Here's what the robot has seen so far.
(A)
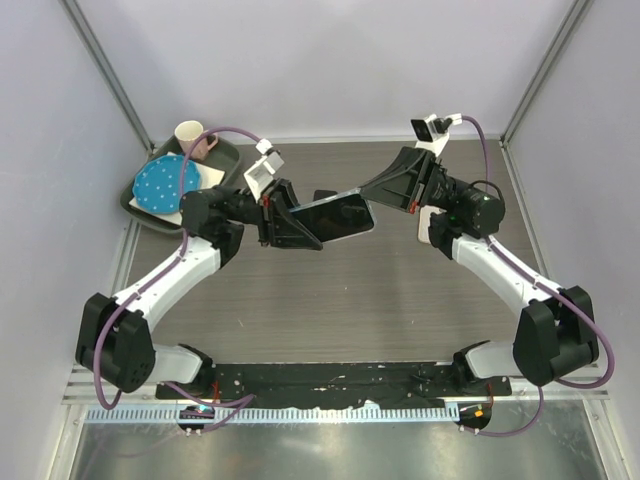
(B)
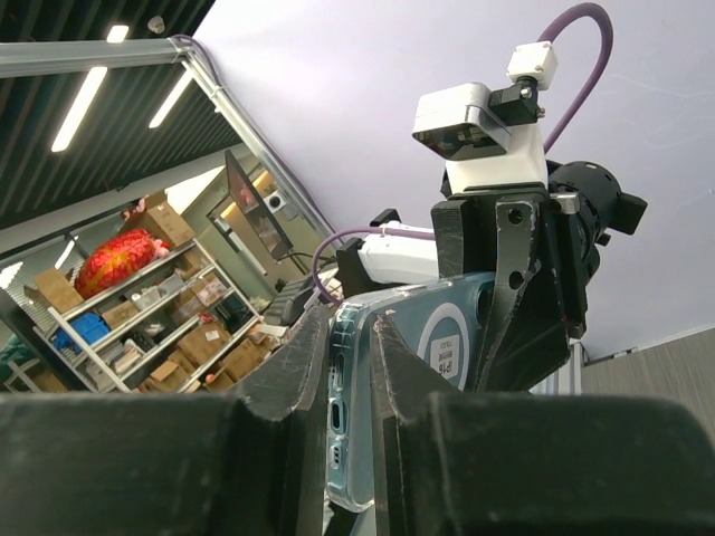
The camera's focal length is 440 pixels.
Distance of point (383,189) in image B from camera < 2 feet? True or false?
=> False
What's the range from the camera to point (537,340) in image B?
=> The estimated depth of point (537,340) in image B from the camera is 0.8 feet.
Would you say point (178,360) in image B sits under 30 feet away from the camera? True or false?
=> True
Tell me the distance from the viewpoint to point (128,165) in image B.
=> The camera is separated from point (128,165) in image B by 12.8 feet.
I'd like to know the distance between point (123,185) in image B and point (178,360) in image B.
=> The real-world distance between point (123,185) in image B and point (178,360) in image B is approximately 5.9 feet.
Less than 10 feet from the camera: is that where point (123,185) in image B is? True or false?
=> False
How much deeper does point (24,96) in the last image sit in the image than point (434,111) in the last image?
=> Taking point (434,111) in the last image as the reference, point (24,96) in the last image is farther away by 7.4 feet.
